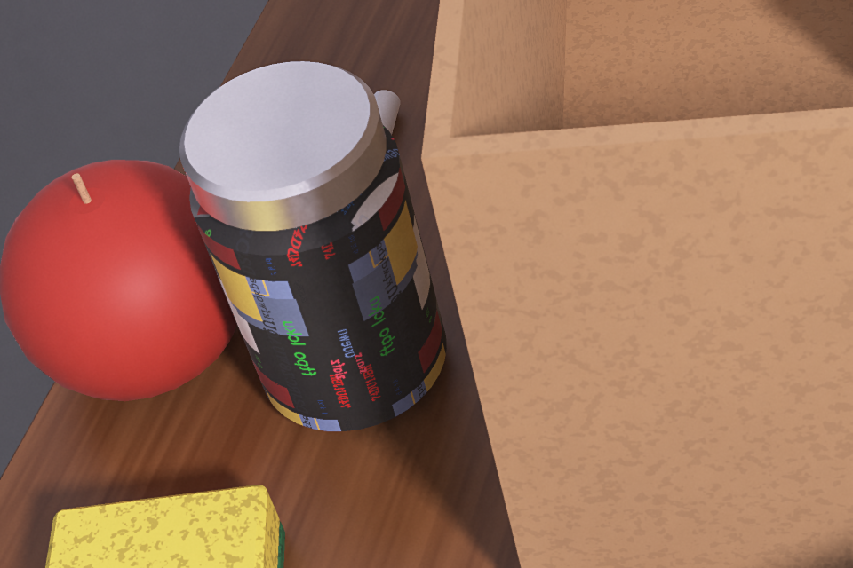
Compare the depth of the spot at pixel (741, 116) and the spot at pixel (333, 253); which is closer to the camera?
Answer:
The spot at pixel (741, 116).
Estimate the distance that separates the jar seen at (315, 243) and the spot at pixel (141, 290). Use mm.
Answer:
~69 mm.
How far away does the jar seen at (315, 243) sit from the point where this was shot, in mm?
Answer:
~412 mm.
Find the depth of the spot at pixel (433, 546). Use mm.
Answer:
~445 mm.
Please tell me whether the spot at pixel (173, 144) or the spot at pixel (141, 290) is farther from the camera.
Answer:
The spot at pixel (173, 144).
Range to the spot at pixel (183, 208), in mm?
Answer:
~467 mm.
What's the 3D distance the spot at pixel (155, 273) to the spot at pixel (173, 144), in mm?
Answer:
~1563 mm.
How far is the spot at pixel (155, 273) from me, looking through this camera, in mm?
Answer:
~454 mm.
